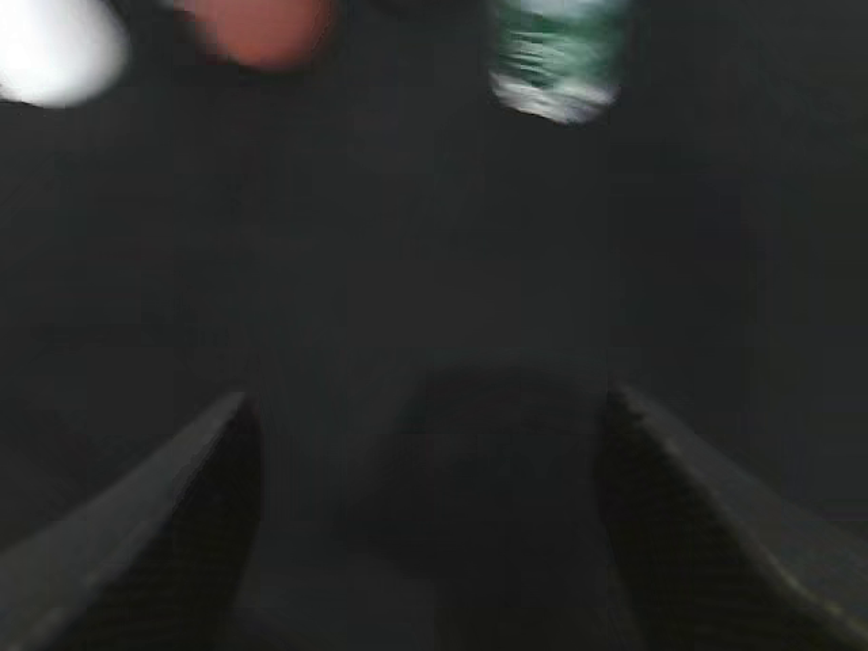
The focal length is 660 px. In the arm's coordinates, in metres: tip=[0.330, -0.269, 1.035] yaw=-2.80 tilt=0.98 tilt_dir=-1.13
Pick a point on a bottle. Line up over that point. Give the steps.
Bottle: at (556, 67)
Spot straight below the gripper: (490, 598)
Error right in the image ~ 0.057 m
Error up in the image ~ 0.265 m
Image right, in the arm's axes = (cos(yaw), sin(yaw)) = (cos(-2.80), sin(-2.80)) = (-0.942, -0.335)
Image up, in the arm's axes = (-sin(yaw), cos(yaw)) = (0.335, -0.942)
Move = error right * image right + error up * image up = 0.057 * (-0.942, -0.335) + 0.265 * (0.335, -0.942) = (0.035, -0.269) m
Goal = tip + move = (0.330, -0.269) + (0.035, -0.269) = (0.365, -0.538) m
Distance to move = sqrt(0.035**2 + (-0.269)**2) = 0.271 m
Lined up to begin with (within 0.02 m)? 0.271 >= 0.02, so no
